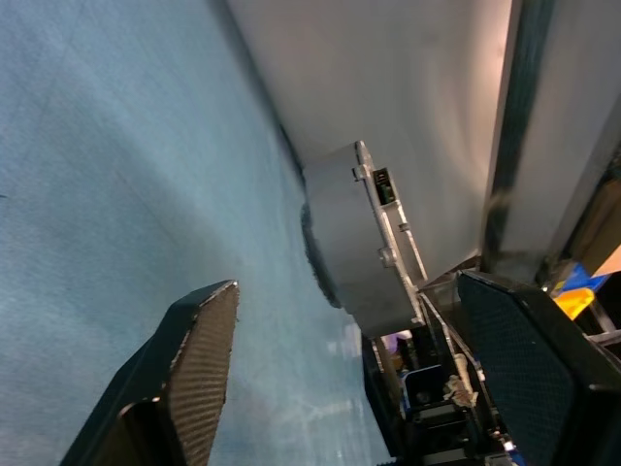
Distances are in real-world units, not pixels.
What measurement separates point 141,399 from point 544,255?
920mm

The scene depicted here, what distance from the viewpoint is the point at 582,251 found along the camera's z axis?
0.78 meters

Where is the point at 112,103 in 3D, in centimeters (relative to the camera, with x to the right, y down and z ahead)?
(-10.6, -7.1, 20.2)

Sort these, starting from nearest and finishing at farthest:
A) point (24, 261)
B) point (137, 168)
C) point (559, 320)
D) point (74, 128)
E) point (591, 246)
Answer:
point (559, 320), point (24, 261), point (74, 128), point (137, 168), point (591, 246)

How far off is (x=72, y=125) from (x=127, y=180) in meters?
0.04

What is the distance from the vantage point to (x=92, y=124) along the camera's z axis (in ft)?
0.59

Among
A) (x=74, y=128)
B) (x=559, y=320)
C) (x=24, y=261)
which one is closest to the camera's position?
(x=559, y=320)

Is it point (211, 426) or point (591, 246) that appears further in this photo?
point (591, 246)

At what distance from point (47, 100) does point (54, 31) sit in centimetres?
4.2

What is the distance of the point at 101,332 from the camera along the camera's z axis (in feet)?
0.50

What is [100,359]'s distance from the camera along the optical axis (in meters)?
0.15

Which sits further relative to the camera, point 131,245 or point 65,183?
point 131,245

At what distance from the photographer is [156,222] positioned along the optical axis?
21.6cm

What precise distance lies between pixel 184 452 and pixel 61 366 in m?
0.09

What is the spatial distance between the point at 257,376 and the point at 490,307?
0.795ft

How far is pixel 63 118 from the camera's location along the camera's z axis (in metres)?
0.16

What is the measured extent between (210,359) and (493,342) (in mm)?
65

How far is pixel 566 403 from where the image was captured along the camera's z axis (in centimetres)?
6.3

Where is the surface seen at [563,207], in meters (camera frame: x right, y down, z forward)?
(0.494, -0.055, 0.732)

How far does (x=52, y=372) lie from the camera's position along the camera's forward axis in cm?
12.7

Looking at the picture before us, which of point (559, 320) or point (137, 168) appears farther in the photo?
point (137, 168)

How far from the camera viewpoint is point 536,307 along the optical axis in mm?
75

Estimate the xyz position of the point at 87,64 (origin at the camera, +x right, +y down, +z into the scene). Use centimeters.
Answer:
(-11.1, -8.6, 18.9)
